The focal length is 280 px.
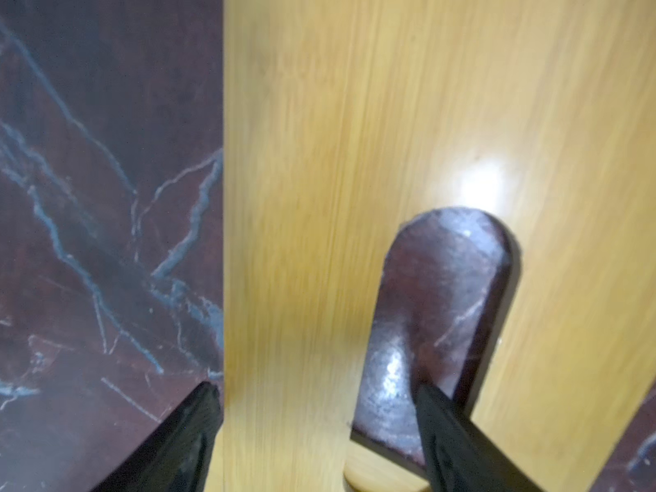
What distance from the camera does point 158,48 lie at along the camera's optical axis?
0.07m

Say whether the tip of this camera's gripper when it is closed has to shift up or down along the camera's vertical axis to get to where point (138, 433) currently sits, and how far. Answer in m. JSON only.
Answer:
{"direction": "down", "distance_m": 0.028}

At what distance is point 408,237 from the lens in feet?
0.27

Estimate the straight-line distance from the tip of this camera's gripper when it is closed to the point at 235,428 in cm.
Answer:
3.6

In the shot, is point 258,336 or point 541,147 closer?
point 541,147

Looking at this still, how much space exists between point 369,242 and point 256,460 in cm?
9.5

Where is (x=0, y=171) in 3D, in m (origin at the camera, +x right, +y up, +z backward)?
(-0.104, 0.022, -0.082)

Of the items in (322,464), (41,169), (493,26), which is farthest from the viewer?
(322,464)

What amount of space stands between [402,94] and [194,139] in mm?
56

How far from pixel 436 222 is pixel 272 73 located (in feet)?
0.19

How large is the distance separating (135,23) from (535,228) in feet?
0.37

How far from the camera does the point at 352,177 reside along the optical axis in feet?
0.24

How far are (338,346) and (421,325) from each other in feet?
0.09

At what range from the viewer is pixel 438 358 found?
0.308 feet

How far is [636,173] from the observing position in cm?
6.8

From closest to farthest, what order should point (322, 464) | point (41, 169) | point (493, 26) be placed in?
point (493, 26), point (41, 169), point (322, 464)

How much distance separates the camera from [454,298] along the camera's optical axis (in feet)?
0.28

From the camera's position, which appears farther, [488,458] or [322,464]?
[322,464]

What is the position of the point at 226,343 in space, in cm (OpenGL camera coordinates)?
(-3.5, -3.1, -9.3)

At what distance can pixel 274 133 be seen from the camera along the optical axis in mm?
71

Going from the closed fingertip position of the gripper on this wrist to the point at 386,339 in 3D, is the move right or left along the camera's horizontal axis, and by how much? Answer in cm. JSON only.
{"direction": "right", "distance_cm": 2.3}

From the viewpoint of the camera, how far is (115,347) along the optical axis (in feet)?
0.34

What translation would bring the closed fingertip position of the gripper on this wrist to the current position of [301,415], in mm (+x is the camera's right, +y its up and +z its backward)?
(-6, -8, -5)

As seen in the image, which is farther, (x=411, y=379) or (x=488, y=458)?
(x=411, y=379)

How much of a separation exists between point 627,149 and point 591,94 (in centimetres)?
1.5

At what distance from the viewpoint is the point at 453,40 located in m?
0.06

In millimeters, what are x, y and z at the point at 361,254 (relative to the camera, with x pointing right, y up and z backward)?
(9, -2, -80)
